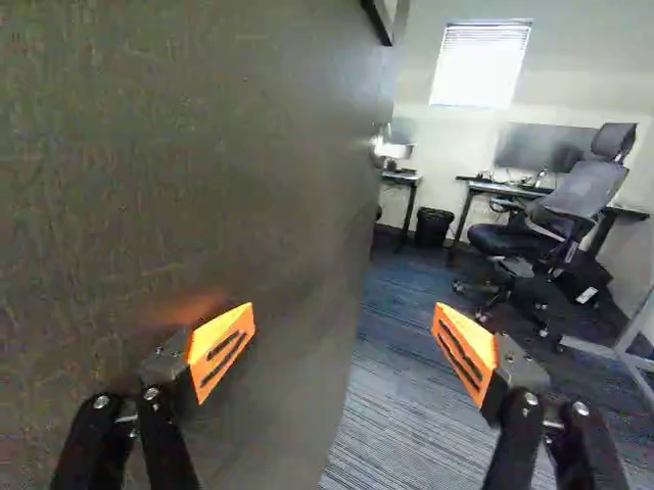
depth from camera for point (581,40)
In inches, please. 70.1 inches.
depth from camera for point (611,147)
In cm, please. 126.7 centimetres.
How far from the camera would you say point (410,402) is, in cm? 104.0 centimetres.
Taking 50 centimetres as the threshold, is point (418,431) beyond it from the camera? Yes.
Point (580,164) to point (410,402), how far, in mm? 1758 millimetres.
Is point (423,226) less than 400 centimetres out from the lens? Yes.
